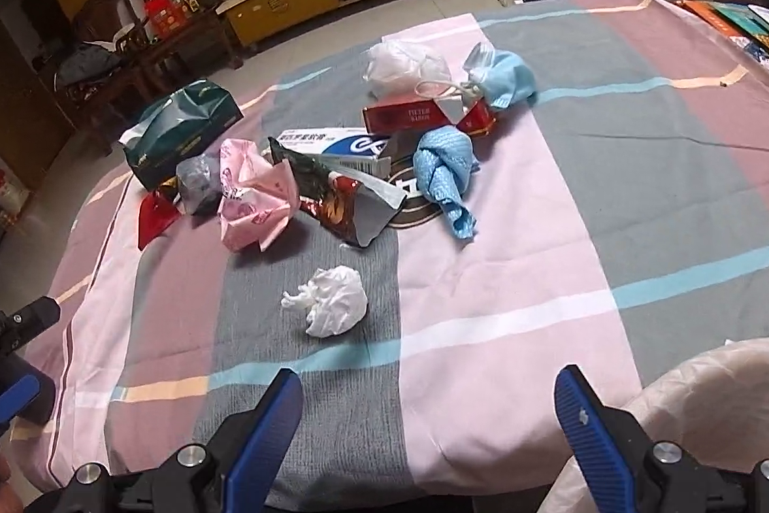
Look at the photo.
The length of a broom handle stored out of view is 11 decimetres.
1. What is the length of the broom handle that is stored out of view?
11 decimetres
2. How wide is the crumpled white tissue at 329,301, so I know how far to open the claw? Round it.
Approximately 4 centimeters
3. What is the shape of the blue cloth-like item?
Twisted and knotted
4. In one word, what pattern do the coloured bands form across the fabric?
Stripes
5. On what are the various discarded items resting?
A fabric-covered surface
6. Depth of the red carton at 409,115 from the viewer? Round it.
Approximately 30 centimeters
